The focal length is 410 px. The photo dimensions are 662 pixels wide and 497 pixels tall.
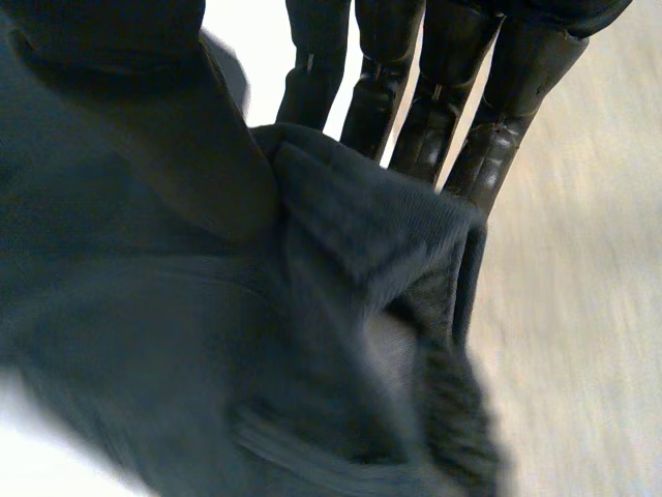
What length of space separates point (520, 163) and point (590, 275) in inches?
7.86

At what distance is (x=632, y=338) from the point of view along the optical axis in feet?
1.69

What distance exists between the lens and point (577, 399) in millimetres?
528

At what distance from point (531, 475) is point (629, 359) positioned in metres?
0.20

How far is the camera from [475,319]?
61.5cm

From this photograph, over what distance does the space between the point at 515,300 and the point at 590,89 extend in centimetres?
34.4

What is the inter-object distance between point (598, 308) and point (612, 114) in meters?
0.29

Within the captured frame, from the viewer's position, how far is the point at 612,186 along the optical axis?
57.0 centimetres

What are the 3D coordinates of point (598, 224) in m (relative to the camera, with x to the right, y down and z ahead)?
(0.381, -0.029, 0.567)

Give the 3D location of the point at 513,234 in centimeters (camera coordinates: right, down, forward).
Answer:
(28.4, -1.6, 61.9)

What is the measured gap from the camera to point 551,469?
521 mm

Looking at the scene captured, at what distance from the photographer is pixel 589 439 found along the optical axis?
511 millimetres

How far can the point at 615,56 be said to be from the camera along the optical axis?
2.009 feet

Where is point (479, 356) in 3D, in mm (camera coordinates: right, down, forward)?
(224, 164, 599)

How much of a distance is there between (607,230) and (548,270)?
9.4cm

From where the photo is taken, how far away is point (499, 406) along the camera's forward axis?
0.57m

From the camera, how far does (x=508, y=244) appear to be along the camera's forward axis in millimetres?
619

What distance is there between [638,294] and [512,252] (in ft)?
0.53
